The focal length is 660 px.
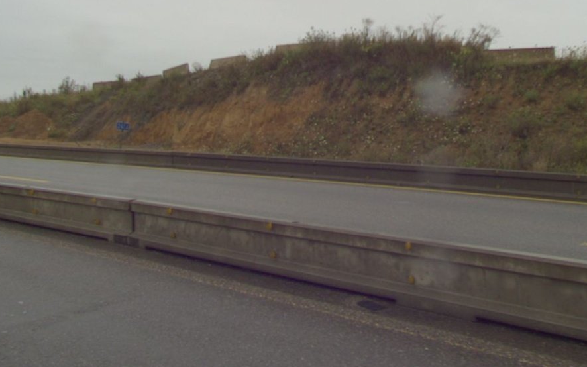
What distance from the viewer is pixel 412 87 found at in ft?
71.4

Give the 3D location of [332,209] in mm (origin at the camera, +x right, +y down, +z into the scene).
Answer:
(622, 393, 10574)

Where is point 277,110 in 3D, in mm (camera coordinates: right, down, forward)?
(-613, -2713, 25183)

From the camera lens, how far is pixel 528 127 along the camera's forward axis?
17.8 metres

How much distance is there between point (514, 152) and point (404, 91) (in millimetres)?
5239

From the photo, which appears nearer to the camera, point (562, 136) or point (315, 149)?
point (562, 136)

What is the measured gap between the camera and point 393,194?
41.1 ft

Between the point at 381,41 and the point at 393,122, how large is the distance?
4058 millimetres

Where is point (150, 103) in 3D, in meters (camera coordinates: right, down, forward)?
(-7.98, -4.35, 36.73)

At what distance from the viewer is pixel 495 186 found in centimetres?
1247

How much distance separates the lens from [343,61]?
24.1 metres

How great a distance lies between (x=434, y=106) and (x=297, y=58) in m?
7.59

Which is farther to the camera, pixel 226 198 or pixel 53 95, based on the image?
pixel 53 95

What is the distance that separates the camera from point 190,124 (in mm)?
30111

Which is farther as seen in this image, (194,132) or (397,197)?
(194,132)

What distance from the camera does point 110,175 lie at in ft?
56.1

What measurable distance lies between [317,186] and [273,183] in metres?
1.16

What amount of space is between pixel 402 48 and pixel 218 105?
958 centimetres

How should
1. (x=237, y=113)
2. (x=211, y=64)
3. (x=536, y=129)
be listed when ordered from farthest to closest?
(x=211, y=64) → (x=237, y=113) → (x=536, y=129)

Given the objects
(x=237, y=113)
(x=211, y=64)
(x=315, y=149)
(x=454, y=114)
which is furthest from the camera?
(x=211, y=64)

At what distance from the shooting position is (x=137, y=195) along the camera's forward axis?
1271 cm

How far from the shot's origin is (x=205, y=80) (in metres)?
33.0

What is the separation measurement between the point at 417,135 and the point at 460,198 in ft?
27.6
